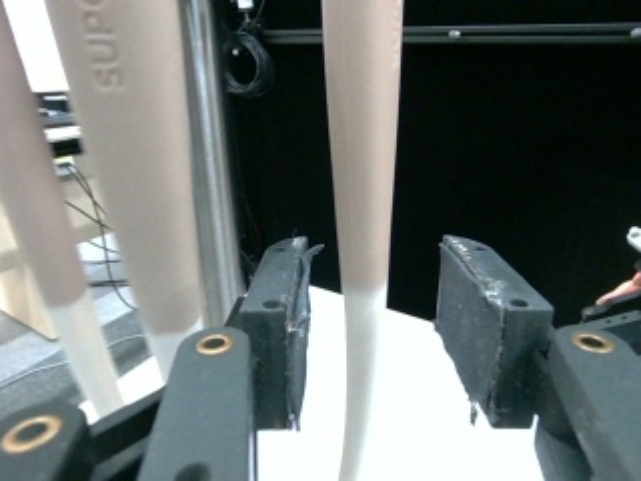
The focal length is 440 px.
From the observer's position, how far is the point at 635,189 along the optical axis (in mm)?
954

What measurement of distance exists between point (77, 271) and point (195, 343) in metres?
0.091

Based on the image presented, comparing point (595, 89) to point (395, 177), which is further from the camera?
point (395, 177)

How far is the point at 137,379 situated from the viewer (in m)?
0.529

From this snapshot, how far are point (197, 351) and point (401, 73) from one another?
1.184m

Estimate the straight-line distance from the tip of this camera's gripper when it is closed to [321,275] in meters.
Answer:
1.424

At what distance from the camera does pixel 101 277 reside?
2.038 m

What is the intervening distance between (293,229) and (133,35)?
144.4cm

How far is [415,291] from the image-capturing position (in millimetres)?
1347

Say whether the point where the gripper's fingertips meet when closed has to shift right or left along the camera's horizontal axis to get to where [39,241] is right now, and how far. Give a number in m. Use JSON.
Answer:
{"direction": "left", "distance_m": 0.098}

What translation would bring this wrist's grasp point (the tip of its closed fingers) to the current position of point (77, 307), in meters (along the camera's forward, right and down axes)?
(0.032, -0.094, 0.014)

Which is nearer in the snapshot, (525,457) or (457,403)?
(525,457)

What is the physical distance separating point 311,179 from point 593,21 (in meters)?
0.841

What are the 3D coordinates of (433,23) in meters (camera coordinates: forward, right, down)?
(1.070, 0.284, -0.543)

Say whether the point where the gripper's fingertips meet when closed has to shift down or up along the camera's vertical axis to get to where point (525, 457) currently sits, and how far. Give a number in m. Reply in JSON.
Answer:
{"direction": "down", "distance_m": 0.191}

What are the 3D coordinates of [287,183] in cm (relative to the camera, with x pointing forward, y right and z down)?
(146.3, -10.8, -19.1)

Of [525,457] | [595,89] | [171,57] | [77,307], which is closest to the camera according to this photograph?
[171,57]

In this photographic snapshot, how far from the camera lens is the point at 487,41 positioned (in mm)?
1001

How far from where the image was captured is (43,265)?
0.135 meters

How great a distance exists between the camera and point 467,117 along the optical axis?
1.089 meters

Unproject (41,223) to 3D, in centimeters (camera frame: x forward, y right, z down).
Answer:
(13.0, -8.2, -0.5)

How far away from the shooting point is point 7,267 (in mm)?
1474

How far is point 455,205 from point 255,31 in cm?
76.8

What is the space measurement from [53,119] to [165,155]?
5.935ft

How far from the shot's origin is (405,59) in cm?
112.1

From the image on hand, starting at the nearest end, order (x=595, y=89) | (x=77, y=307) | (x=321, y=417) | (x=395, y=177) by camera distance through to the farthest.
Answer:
(x=77, y=307), (x=321, y=417), (x=595, y=89), (x=395, y=177)

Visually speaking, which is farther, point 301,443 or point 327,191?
point 327,191
